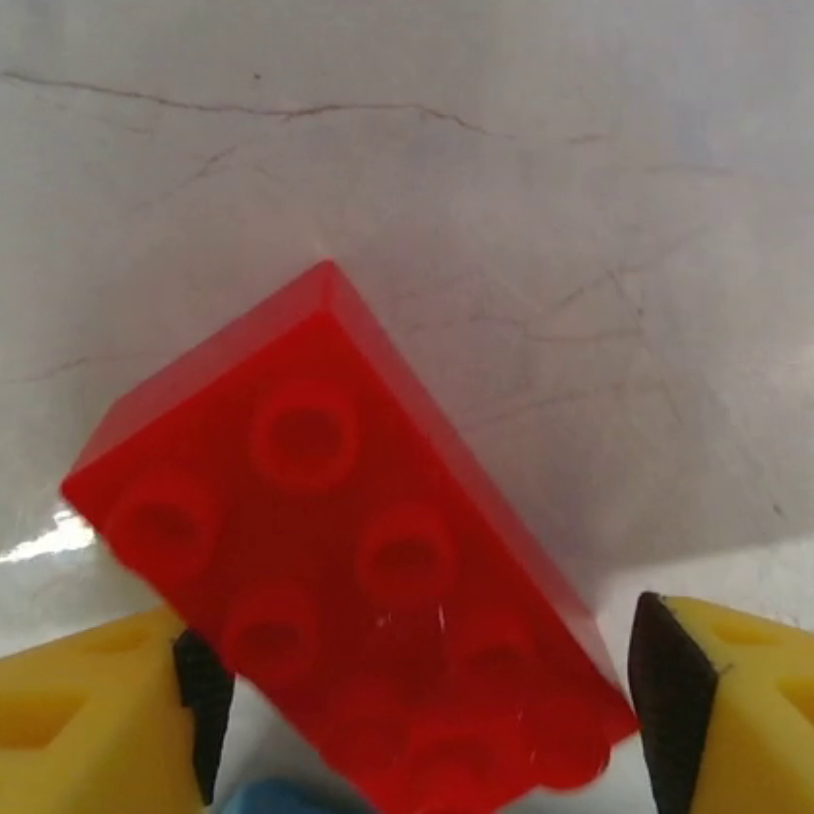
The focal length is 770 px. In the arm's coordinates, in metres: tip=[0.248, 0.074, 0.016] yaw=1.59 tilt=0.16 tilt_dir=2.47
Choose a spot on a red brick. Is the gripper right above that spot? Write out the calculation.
Red brick: pixel (340, 542)
Spot straight below the gripper: (430, 638)
Offset right in the image ~ -0.010 m
Offset up in the image ~ 0.022 m
Image right, in the arm's axes = (cos(yaw), sin(yaw)) = (cos(1.59), sin(1.59)) = (-0.019, 1.000)
Image up, in the arm's axes = (-sin(yaw), cos(yaw)) = (-1.000, -0.019)
Move = offset right * image right + offset up * image up = -0.010 * (-0.019, 1.000) + 0.022 * (-1.000, -0.019) = (-0.022, -0.010) m
New position = tip + move = (0.248, 0.074) + (-0.022, -0.010) = (0.226, 0.064) m
Length of the move = sqrt((-0.022)**2 + (-0.010)**2) = 0.024 m
Lined up (within 0.02 m)? 0.024 >= 0.02, so no
